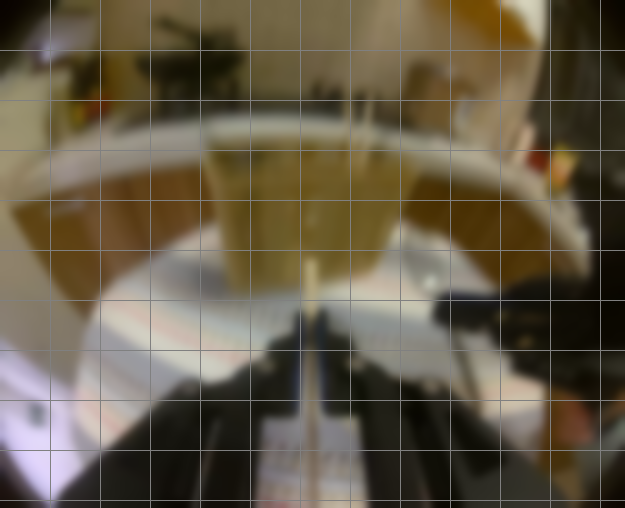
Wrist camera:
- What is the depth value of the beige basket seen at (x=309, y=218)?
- 19.8 centimeters
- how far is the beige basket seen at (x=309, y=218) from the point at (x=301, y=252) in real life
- 4.0 centimeters
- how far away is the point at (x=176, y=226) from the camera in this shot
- 41.6 centimeters
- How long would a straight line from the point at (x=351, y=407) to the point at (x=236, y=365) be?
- 16.2 centimeters
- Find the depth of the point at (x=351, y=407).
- 6.5 centimeters
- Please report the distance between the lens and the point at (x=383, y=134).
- 41.7 centimeters
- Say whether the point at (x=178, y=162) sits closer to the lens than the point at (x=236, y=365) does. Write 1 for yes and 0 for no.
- 0
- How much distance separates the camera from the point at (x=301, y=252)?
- 22.7 centimeters
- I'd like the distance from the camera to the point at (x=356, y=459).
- 14.7 centimeters
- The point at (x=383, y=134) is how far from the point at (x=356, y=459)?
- 50.6 centimeters
